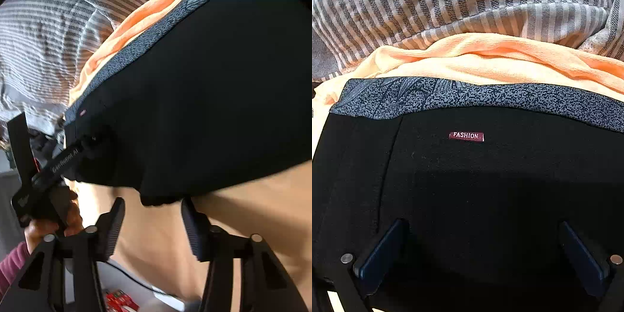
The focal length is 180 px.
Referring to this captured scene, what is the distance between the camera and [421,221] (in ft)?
0.387

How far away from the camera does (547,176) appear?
12.1 centimetres

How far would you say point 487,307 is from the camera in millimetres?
86

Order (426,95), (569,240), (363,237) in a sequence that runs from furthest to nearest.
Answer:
(426,95)
(363,237)
(569,240)

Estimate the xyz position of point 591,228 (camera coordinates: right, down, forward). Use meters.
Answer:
(0.087, 0.051, 0.101)

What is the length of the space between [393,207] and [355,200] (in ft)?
0.130

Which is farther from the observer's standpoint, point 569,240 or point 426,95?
point 426,95

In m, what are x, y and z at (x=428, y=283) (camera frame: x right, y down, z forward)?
(-0.028, 0.084, 0.097)

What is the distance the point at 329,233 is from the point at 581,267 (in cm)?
19.2

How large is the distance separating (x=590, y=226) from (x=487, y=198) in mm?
78

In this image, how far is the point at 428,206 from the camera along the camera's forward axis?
12.2 centimetres

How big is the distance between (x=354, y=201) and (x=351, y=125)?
3.38 inches

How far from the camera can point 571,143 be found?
0.422ft

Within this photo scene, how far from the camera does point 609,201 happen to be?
0.346 ft

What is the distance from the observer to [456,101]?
156mm

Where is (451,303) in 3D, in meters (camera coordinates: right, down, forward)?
(-0.012, 0.094, 0.089)

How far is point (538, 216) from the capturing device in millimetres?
111

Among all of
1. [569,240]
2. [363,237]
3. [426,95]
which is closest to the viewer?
[569,240]

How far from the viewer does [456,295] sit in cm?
9.2

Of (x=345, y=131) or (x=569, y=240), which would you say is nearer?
(x=569, y=240)

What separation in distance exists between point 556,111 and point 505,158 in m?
0.063

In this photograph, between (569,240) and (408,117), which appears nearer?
(569,240)

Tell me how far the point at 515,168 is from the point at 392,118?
0.121 metres
